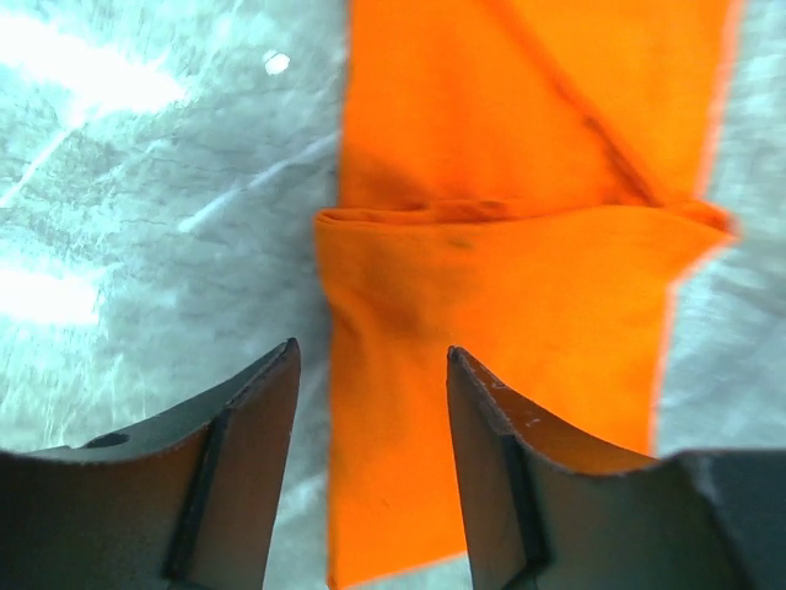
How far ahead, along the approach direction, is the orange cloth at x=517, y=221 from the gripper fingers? It's 68 mm.
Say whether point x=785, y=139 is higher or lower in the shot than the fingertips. In the shot, point x=785, y=139 appears higher than the fingertips.
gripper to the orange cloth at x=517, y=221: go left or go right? My answer: right.
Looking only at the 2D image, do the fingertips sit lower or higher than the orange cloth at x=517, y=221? The fingertips are lower in the 2D image.
